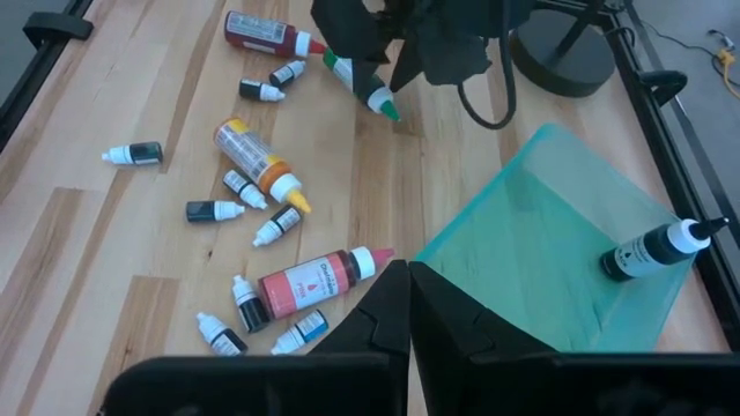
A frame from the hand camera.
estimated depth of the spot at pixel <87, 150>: 354 mm
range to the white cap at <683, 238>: 320 mm
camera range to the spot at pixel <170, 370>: 35 mm
